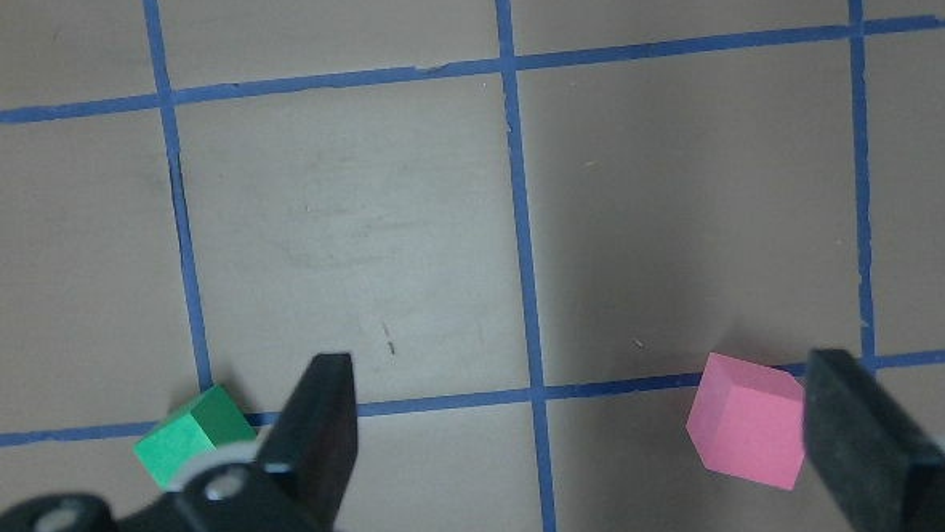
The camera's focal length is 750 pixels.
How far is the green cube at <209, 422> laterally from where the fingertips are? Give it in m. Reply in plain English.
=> With respect to the gripper tips, the lateral displacement of the green cube at <209, 422> is 0.231 meters to the left.
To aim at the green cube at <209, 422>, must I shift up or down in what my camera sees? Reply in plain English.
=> In image space, the end effector points at the green cube at <209, 422> after moving down.
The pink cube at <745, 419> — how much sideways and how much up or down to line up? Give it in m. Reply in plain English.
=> The horizontal and vertical correction to target the pink cube at <745, 419> is 0.120 meters to the right and 0.170 meters down.
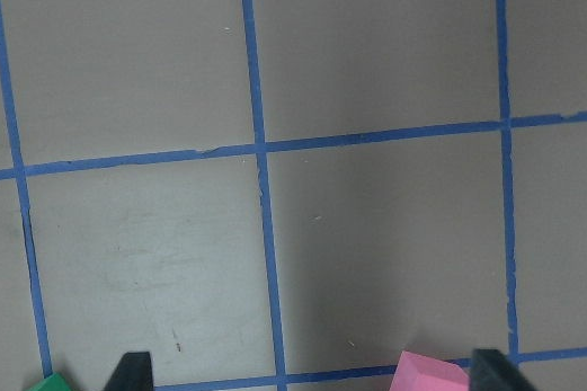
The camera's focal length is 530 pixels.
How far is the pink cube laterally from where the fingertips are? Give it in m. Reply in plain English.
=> With respect to the gripper tips, the lateral displacement of the pink cube is 0.122 meters to the right.
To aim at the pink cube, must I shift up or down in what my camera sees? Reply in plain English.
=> In image space, the end effector points at the pink cube after moving down.
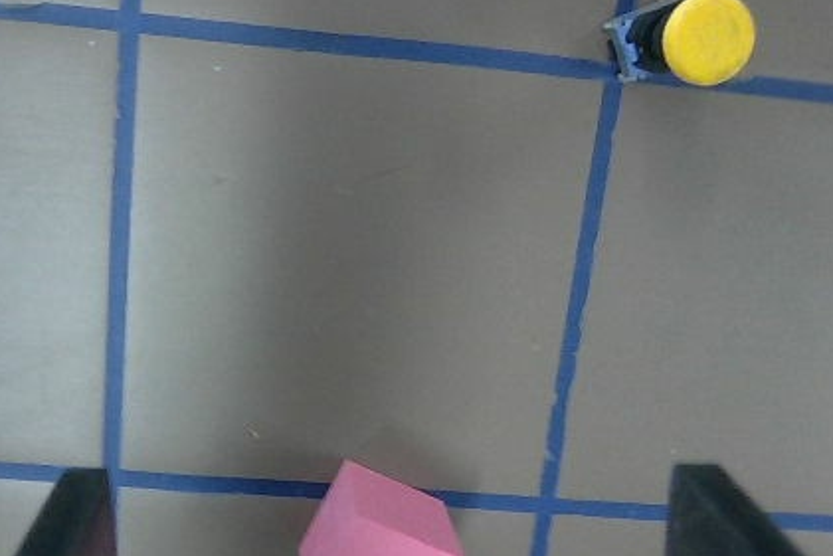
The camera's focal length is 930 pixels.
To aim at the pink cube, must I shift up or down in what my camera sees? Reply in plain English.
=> In image space, the end effector points at the pink cube after moving down.
